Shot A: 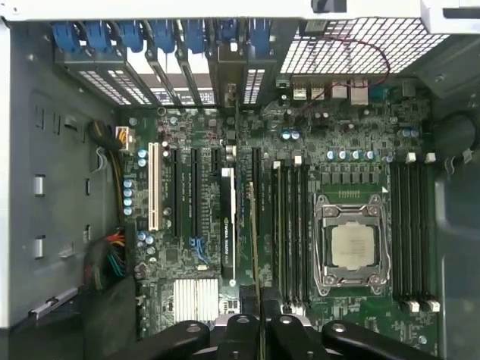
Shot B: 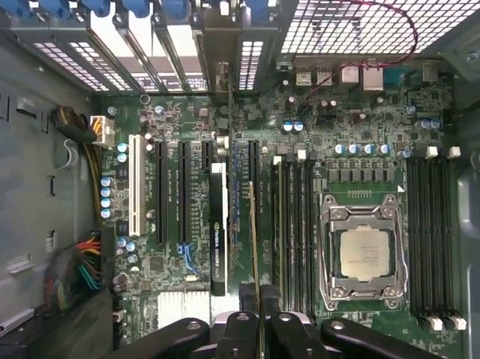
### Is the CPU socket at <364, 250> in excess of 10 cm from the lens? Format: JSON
{"answer": true}

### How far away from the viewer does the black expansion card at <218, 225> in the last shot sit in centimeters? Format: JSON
{"answer_cm": 19.5}

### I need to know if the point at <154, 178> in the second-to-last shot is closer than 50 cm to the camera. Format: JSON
{"answer": true}

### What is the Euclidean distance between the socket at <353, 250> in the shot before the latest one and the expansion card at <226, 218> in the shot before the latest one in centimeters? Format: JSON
{"answer_cm": 14.6}

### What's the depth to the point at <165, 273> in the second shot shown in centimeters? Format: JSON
{"answer_cm": 26.2}

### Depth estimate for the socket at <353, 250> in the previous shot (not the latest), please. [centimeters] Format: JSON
{"answer_cm": 30.1}

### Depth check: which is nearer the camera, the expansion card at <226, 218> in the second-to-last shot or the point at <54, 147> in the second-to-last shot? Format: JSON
{"answer": "point at <54, 147> in the second-to-last shot"}

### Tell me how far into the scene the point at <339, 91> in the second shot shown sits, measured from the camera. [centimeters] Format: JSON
{"answer_cm": 26.4}

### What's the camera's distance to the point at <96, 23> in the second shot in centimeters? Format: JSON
{"answer_cm": 15.7}

